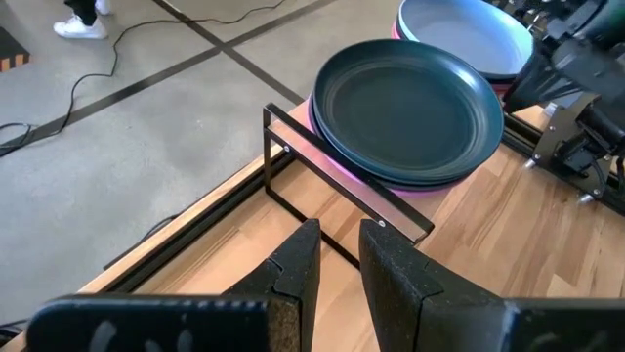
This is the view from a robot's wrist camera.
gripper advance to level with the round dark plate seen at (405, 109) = 10.2 inches
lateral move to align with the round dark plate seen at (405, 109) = right 3.5 inches
